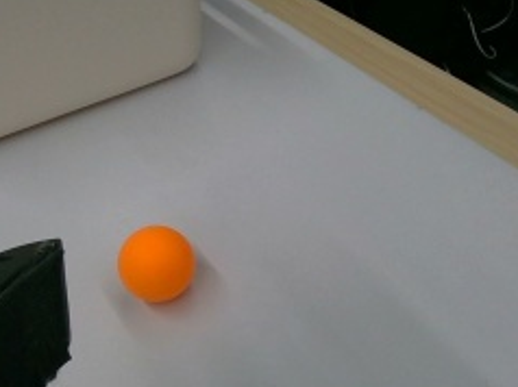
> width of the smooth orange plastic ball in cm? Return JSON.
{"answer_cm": 3.8}
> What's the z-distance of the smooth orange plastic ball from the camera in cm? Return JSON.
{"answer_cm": 23.4}
